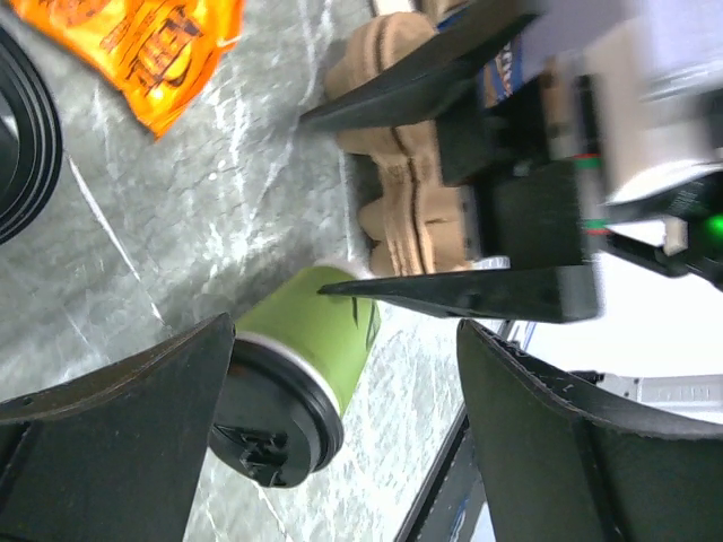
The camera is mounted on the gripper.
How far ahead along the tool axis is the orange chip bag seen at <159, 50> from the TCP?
138mm.
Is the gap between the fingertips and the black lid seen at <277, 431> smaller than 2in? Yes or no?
No.
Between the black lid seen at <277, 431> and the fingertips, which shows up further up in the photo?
The fingertips.
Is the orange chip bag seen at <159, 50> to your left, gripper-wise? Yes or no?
Yes.
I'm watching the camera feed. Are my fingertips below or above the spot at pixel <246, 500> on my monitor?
Above.
